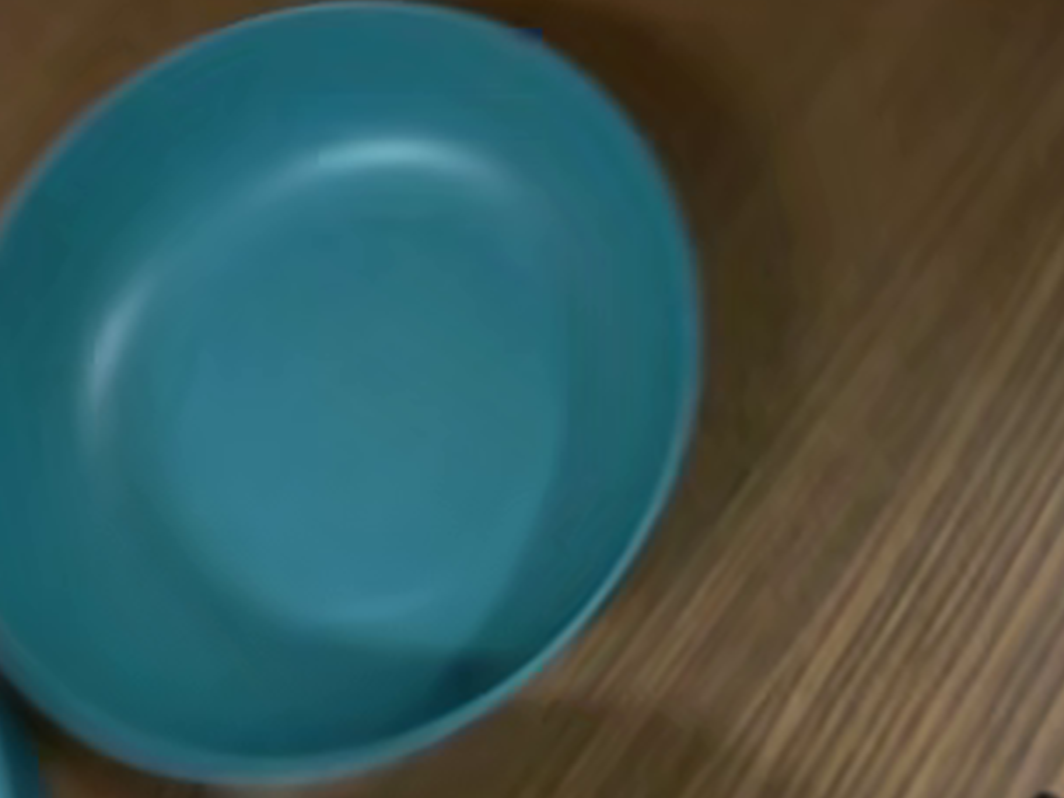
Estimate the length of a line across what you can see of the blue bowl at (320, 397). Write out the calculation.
Actual size: about 20.6 cm
Opposite edges: (20, 685), (606, 98)
Size in pixels = sqrt((606 - 20)^2 + (685 - 98)^2) = 829 px
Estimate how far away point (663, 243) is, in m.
0.28
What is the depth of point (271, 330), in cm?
33.8
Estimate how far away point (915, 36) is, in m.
0.32
